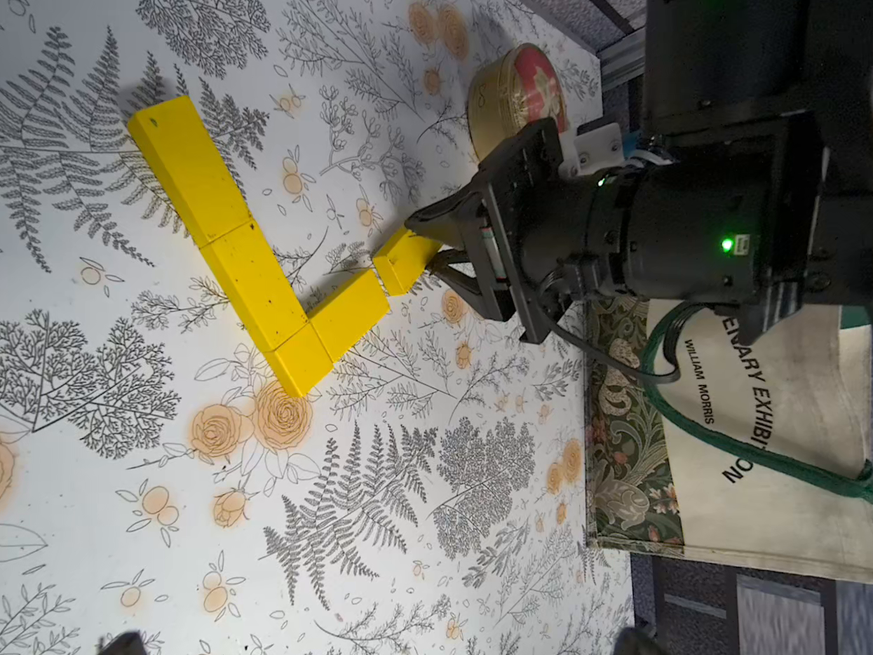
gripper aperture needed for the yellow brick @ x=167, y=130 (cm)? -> 3.2
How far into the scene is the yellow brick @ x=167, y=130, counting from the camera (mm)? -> 221
